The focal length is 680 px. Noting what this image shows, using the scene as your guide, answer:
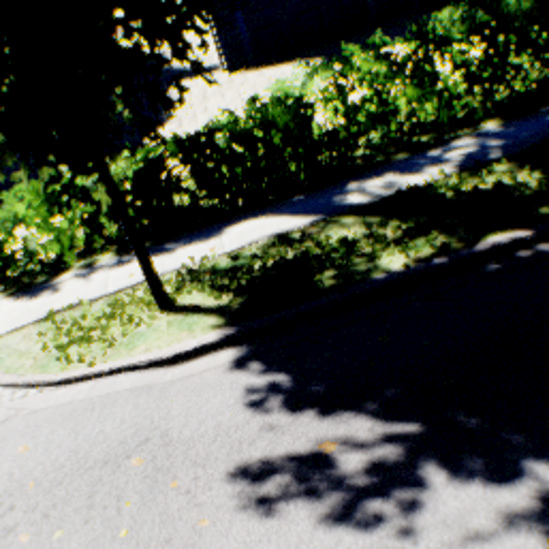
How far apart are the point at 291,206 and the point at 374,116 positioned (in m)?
1.70

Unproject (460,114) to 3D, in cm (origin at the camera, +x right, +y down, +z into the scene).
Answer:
(287, -236, 1142)

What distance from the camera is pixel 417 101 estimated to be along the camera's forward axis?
1117 centimetres

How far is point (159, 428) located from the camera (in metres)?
6.32

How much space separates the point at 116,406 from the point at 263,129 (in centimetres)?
498

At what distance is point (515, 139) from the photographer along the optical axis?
959 centimetres

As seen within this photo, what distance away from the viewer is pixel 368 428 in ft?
18.0

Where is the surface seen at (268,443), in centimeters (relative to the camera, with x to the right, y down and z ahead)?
(-6, 146, 568)

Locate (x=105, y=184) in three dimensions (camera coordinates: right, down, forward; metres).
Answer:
(-1.83, -0.89, 7.61)

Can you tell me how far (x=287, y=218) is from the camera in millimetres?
9583

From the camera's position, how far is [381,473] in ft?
16.4

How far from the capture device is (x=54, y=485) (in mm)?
5948

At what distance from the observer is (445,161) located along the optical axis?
31.8 feet

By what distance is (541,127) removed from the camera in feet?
31.9
